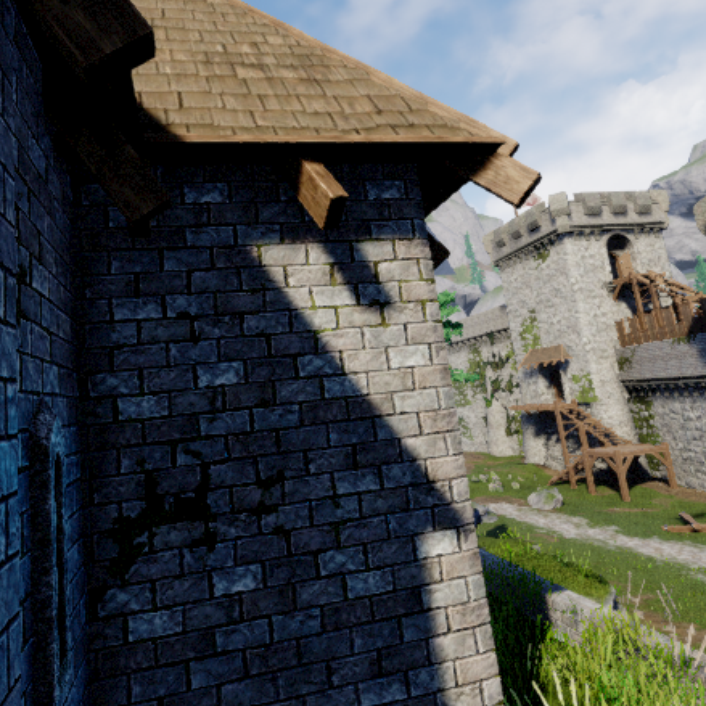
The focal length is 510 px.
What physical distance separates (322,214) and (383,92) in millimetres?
1726

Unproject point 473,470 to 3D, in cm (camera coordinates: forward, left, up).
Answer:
(5555, -1196, -1171)

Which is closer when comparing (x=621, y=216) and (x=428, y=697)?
(x=428, y=697)

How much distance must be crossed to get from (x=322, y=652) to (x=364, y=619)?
0.38 metres

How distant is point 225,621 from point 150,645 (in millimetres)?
528

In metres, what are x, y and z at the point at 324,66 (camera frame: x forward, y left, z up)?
(4.84, 0.30, 2.82)

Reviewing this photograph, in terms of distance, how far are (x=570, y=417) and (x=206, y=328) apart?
44167 mm

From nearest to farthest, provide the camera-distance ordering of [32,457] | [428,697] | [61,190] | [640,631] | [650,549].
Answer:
[32,457]
[61,190]
[428,697]
[640,631]
[650,549]

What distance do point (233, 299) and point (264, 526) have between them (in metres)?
1.75

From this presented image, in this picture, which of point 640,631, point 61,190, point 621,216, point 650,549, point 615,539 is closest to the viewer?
point 61,190

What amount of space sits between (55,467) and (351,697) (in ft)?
9.09

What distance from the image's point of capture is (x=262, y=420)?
4002 millimetres

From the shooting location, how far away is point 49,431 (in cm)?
256

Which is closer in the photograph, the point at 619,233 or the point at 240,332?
the point at 240,332

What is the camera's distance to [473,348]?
2576 inches

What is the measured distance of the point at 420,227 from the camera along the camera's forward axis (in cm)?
463

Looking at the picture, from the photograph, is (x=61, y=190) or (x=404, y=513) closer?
(x=61, y=190)

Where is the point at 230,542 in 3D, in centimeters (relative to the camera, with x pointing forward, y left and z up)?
(384, 92, -138)

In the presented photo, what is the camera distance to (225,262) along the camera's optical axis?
4042mm

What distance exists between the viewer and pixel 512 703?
7101mm

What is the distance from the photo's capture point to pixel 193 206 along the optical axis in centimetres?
401

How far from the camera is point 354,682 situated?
4008 mm

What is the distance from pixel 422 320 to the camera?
4506 millimetres
